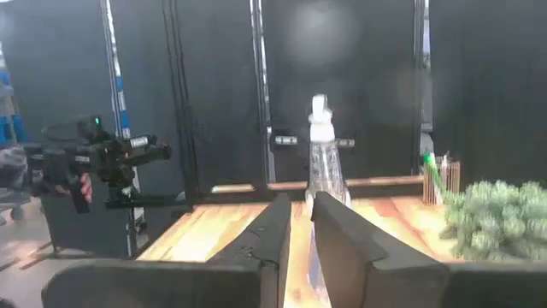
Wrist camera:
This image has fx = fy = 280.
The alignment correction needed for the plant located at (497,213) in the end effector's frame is 25.9 cm right and 12.7 cm down.
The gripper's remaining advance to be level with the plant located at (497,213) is 19.2 cm.
